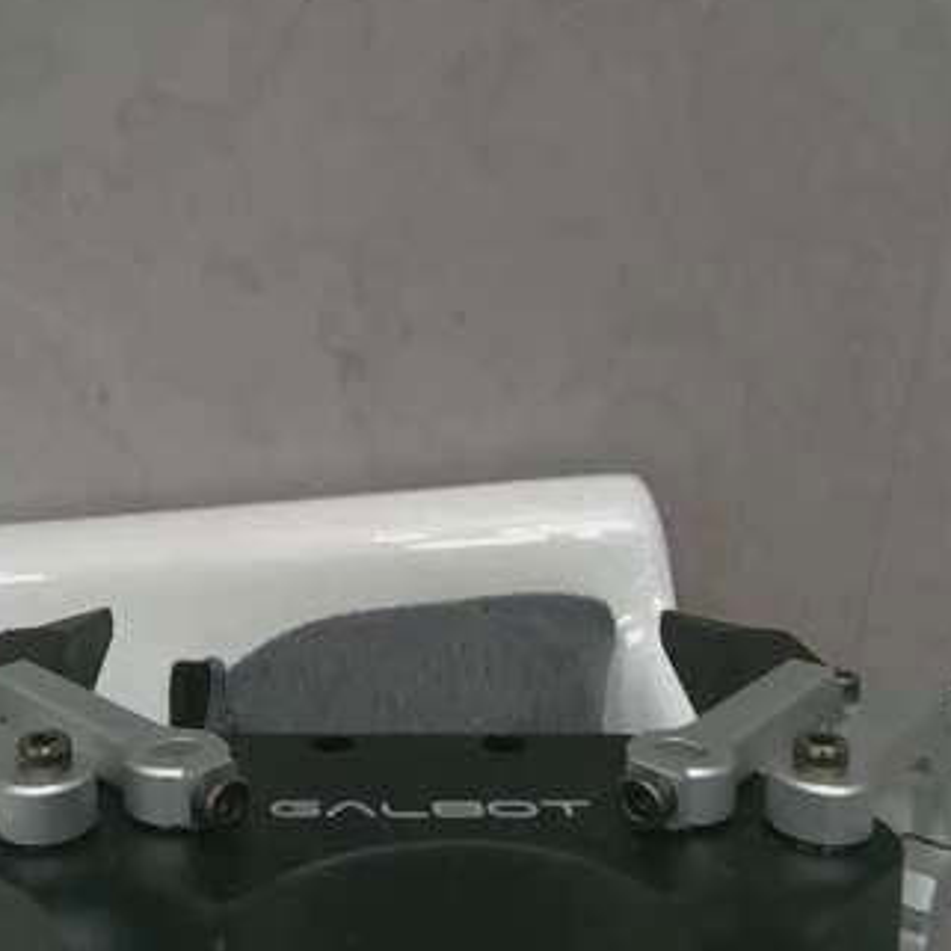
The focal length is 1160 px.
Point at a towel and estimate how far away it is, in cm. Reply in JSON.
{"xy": [422, 665], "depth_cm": 28.1}
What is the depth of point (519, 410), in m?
0.318
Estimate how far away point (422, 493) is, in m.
0.328
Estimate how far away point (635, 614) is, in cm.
30.1
